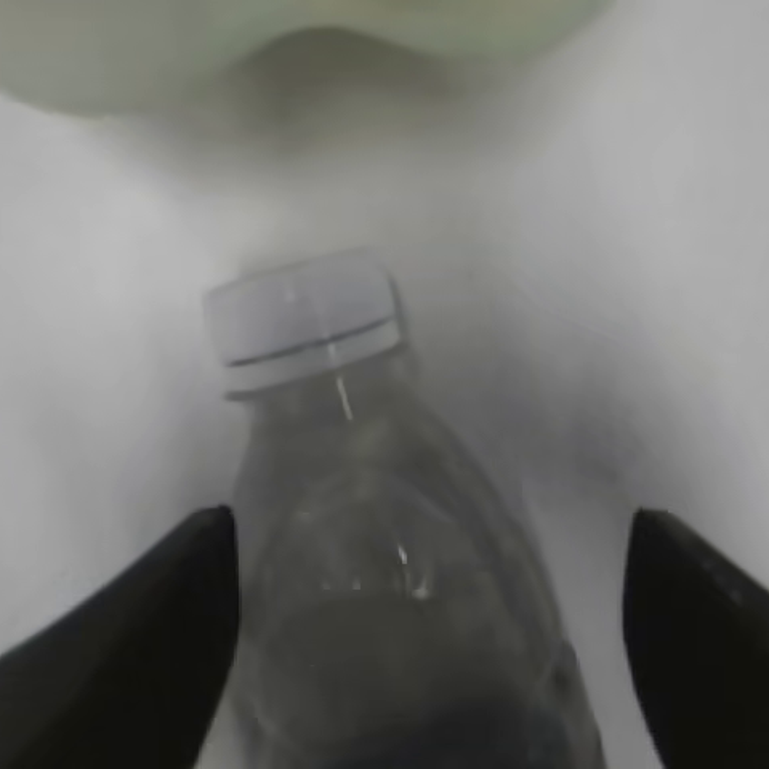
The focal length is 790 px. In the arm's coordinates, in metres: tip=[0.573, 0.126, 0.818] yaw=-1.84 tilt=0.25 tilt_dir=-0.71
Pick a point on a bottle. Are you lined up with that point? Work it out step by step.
Bottle: pixel (378, 640)
Where the gripper would land: (404, 504)
Offset right in the image: about -0.005 m
Offset up in the image: about -0.027 m
Image right, in the arm's axes = (cos(yaw), sin(yaw)) = (cos(-1.84), sin(-1.84)) = (-0.266, -0.964)
Image up, in the arm's axes = (-sin(yaw), cos(yaw)) = (0.964, -0.266)
Move = offset right * image right + offset up * image up = -0.005 * (-0.266, -0.964) + (-0.027) * (0.964, -0.266) = (-0.025, 0.012) m
Target = tip + move = (0.573, 0.126) + (-0.025, 0.012) = (0.548, 0.138) m
Distance to move = sqrt((-0.025)^2 + 0.012^2) = 0.028 m
Lined up (within 0.02 m)? 0.028 >= 0.02, so no
